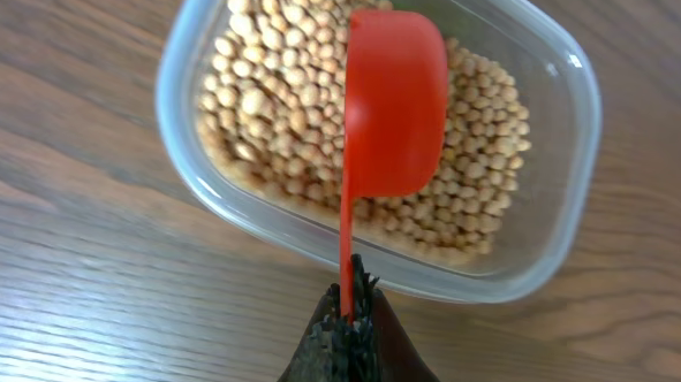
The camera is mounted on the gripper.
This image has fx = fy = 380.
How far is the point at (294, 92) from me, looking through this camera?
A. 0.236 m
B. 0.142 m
B
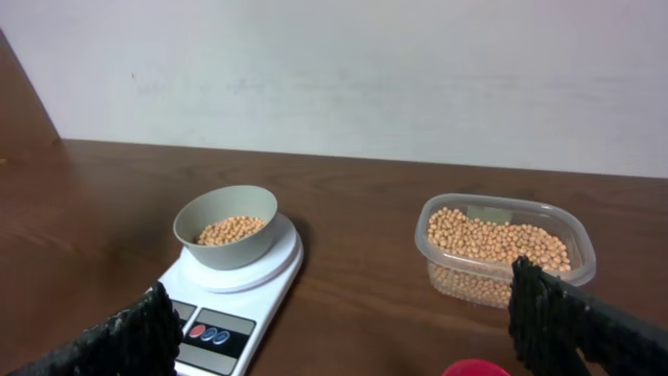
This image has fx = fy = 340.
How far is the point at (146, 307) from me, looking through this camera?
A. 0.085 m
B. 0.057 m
A
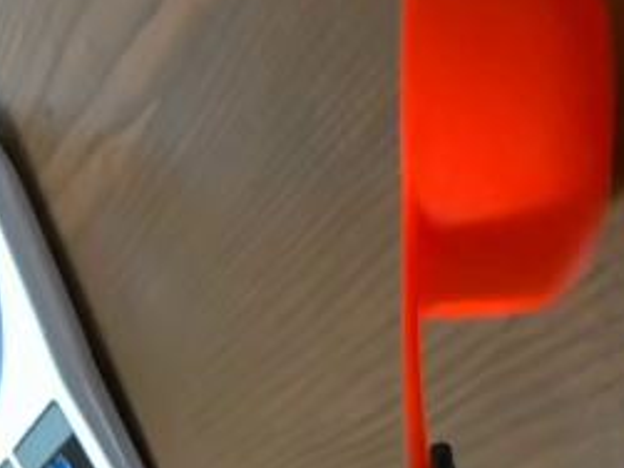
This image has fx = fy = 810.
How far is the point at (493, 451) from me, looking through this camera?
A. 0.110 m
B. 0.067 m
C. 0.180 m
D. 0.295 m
C
